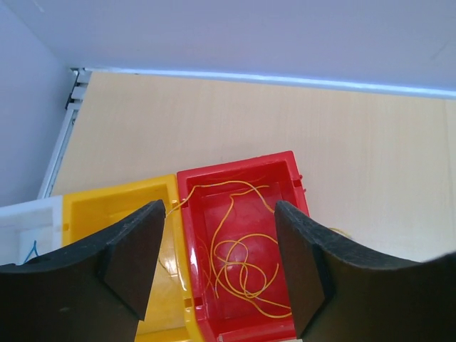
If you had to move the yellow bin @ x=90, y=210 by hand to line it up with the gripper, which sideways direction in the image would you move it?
Right
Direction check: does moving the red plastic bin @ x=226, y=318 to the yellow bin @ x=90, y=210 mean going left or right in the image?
Left
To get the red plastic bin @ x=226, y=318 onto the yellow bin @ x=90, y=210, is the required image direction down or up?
Up
